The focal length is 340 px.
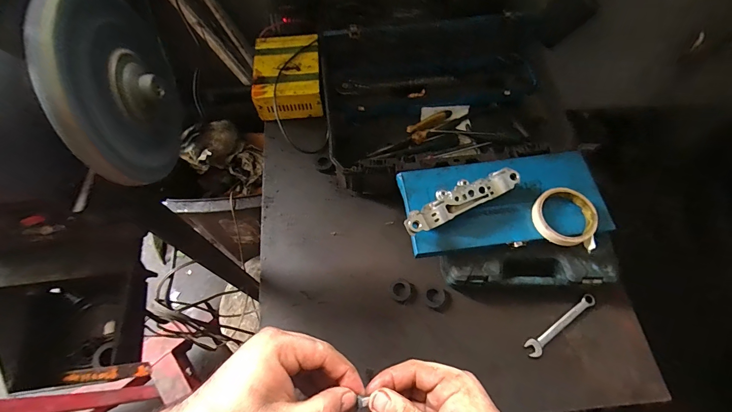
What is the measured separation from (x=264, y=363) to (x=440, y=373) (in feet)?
0.439

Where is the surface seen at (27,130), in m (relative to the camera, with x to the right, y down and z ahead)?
(-0.285, -0.063, 0.288)

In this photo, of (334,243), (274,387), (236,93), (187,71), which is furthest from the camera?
(236,93)

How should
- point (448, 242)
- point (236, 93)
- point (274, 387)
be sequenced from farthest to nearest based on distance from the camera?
point (236, 93) → point (448, 242) → point (274, 387)

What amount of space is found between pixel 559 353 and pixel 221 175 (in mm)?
1101

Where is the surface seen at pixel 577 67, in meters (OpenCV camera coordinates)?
(0.703, -0.461, 1.135)

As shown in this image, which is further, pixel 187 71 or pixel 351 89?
pixel 187 71

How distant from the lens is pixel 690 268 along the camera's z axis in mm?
1391

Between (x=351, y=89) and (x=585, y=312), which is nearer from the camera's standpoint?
(x=585, y=312)

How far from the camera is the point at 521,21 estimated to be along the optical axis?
2.396ft

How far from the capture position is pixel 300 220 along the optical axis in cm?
65.6

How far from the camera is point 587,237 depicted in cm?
51.5

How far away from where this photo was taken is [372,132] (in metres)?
0.744

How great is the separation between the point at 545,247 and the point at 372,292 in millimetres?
305

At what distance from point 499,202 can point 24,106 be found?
57.3cm

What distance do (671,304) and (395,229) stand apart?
1.456m

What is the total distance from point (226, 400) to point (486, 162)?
0.521 meters

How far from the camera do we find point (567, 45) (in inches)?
43.01

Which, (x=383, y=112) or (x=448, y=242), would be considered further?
(x=383, y=112)

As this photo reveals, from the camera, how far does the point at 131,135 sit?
26.4 centimetres

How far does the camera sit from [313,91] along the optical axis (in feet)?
2.261

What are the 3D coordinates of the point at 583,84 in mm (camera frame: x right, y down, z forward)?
(739, -413, 1162)

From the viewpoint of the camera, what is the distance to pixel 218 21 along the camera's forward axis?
3.275 feet
